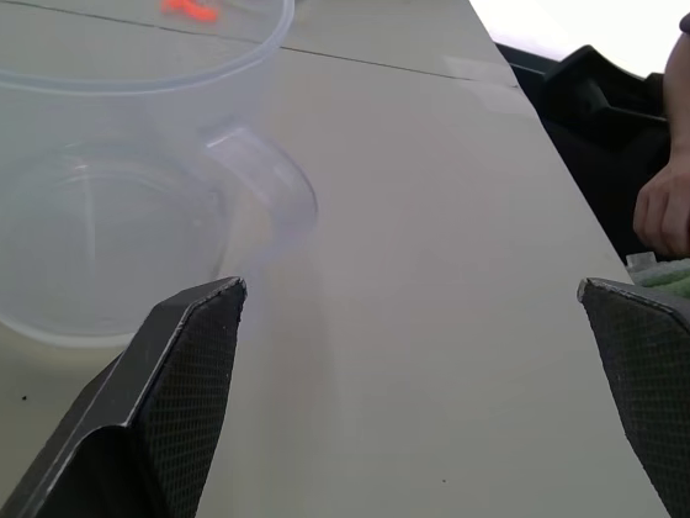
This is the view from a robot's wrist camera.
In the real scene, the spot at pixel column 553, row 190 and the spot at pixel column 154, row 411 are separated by thirteen inches, point to point.
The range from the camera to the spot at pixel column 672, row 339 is three inches.
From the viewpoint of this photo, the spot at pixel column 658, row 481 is three inches away.
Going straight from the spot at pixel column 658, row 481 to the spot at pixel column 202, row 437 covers three inches.
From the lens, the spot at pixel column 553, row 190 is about thirteen inches away.
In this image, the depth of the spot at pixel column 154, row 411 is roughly two inches.
